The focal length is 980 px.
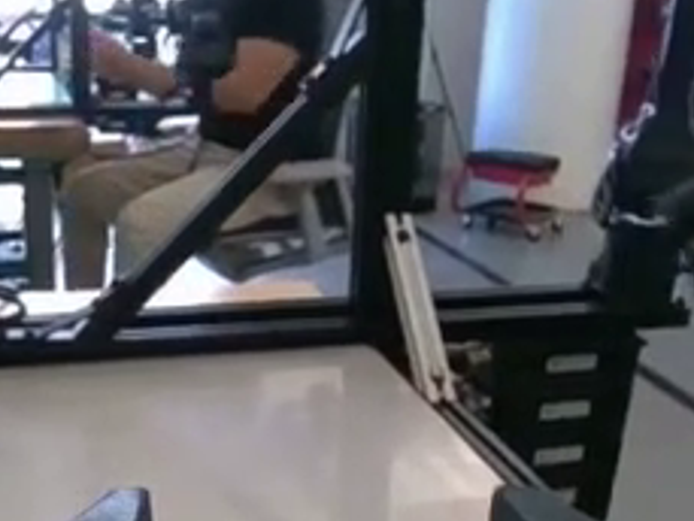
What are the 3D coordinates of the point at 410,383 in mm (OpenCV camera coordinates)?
(46, 93, 742)

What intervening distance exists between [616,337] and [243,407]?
0.350m

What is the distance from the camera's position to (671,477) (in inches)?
98.32

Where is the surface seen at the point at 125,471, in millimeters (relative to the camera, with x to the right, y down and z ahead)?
(-134, 127, 571)

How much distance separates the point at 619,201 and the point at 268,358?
0.325 m

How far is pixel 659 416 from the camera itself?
2.895 meters

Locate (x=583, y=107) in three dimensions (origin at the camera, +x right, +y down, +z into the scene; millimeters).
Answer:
(869, -561, 3898)

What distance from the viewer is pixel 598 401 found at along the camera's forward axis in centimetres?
86.4

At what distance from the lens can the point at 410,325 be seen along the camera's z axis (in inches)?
28.82

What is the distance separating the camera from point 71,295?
789 mm

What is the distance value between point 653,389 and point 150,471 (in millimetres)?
2734

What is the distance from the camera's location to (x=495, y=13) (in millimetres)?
3967

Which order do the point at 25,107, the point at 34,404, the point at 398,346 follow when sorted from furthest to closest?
1. the point at 25,107
2. the point at 398,346
3. the point at 34,404

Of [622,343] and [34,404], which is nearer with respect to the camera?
[34,404]

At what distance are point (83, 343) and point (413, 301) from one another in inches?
9.83

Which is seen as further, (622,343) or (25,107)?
(25,107)

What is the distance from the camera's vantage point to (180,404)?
26.55 inches

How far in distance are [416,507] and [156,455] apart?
16.5cm

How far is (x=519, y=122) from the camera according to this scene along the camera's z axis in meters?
3.940

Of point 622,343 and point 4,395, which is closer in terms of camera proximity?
point 4,395

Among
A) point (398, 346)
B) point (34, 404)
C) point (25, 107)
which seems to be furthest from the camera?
point (25, 107)

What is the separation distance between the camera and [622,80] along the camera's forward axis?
3917mm

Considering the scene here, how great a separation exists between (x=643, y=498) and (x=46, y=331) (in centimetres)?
196.4
